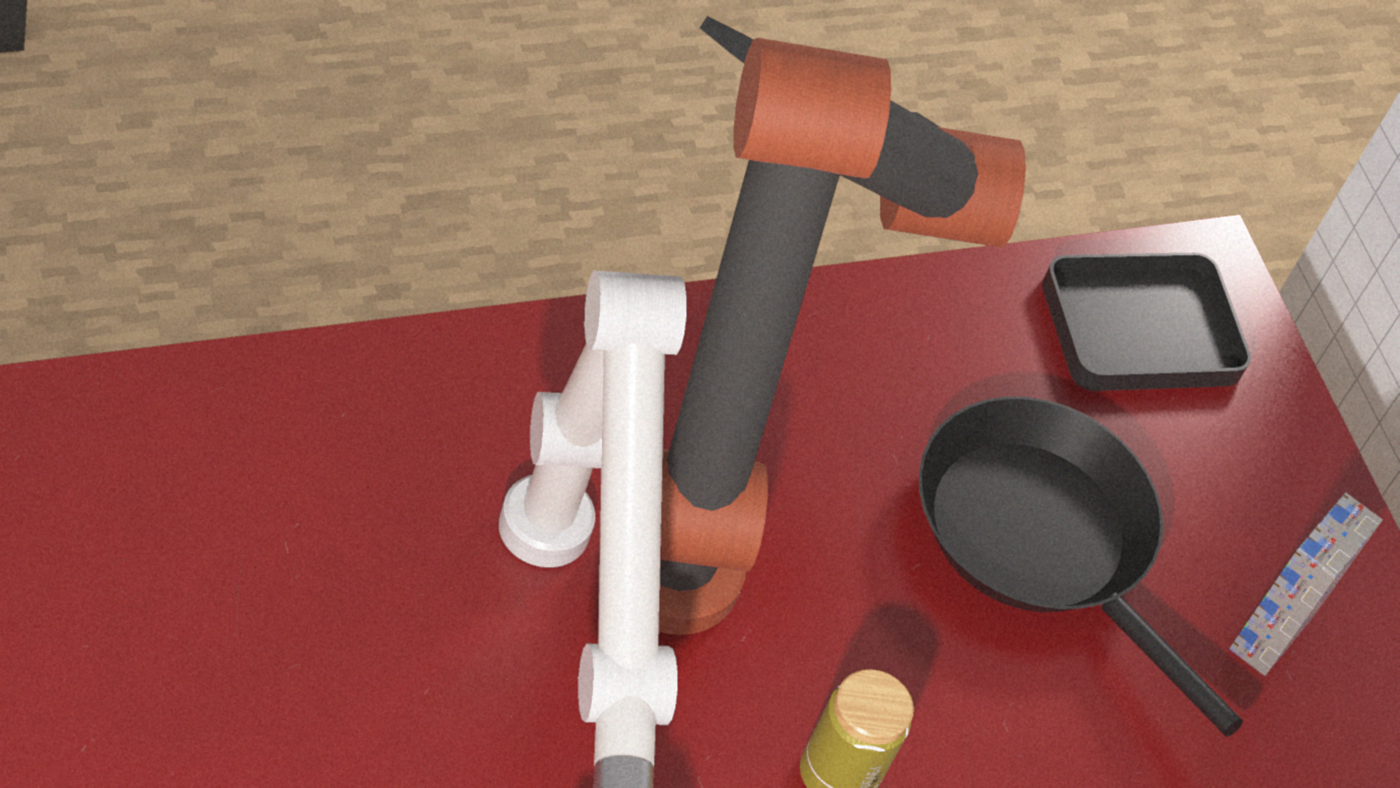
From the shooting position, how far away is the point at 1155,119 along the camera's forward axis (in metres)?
4.44

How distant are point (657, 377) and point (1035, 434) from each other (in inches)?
24.83

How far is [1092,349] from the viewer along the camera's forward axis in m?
3.04

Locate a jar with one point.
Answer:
[858,732]

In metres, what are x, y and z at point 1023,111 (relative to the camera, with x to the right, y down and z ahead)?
(0.467, -0.408, 4.386)

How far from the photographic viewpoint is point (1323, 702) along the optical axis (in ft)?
9.33

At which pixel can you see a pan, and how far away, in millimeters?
(1052,520), 2896 millimeters

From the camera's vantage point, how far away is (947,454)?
114.10 inches

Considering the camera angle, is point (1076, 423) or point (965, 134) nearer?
point (965, 134)

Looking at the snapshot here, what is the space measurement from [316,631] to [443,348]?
1.117 feet

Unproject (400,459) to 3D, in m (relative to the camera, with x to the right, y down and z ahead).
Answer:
(-0.274, 0.060, 2.776)

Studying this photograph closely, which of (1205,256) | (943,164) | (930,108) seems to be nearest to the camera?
(943,164)

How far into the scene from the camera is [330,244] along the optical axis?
396.5 centimetres

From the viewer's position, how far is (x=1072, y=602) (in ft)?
9.33

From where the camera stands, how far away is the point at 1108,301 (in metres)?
3.08

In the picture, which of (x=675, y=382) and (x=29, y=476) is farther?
(x=675, y=382)

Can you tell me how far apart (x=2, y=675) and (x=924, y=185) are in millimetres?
880

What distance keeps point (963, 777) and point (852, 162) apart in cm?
62.0

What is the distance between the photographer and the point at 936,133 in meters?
2.57
